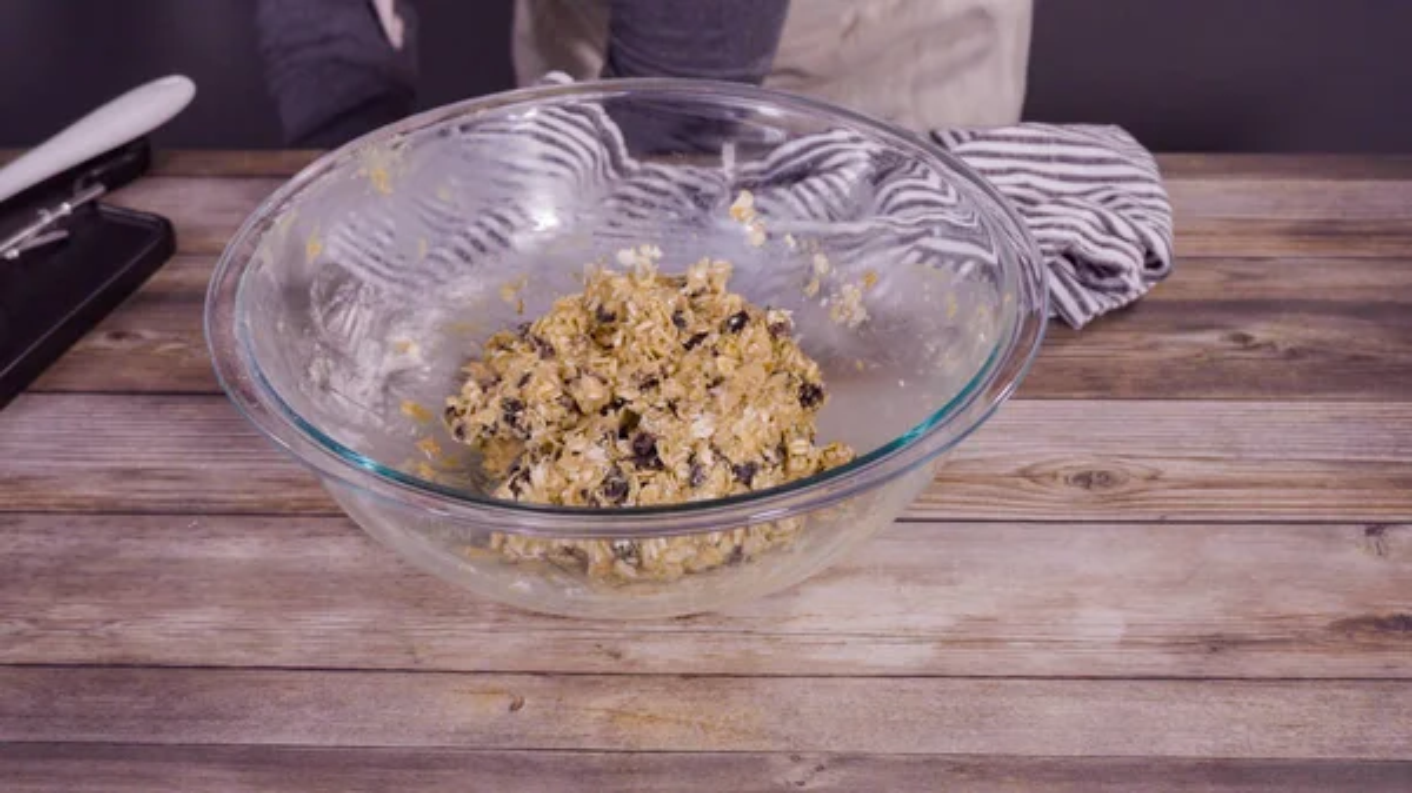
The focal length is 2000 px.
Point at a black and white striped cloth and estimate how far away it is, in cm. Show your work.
Location: (796, 196)
Edges: (351, 217), (1170, 210)
Size in pixels = √((1170 - 351)² + (217 - 210)²) = 819 px
Real size ≈ 32.5 cm
Distance = focal length · real size / size in pixels = 2000 · 32.5 / 819 = 79.4 cm
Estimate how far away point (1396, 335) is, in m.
0.829
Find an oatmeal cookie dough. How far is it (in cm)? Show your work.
Location: (643, 408)
Edges: (450, 422), (822, 398)
Size in pixels = √((822 - 450)² + (422 - 398)²) = 373 px
Real size ≈ 13.0 cm
Distance = focal length · real size / size in pixels = 2000 · 13.0 / 373 = 69.7 cm
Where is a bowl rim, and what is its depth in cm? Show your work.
Location: (636, 516)
Edges: (212, 354), (1038, 340)
Size in pixels = √((1038 - 212)² + (354 - 340)²) = 826 px
Real size ≈ 25.8 cm
Distance = focal length · real size / size in pixels = 2000 · 25.8 / 826 = 62.5 cm
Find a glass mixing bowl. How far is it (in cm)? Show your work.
Location: (523, 243)
Edges: (212, 335), (1038, 300)
Size in pixels = √((1038 - 212)² + (335 - 300)²) = 827 px
Real size ≈ 31.2 cm
Distance = focal length · real size / size in pixels = 2000 · 31.2 / 827 = 75.5 cm
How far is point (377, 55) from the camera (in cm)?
94.3
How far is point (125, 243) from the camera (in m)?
0.865
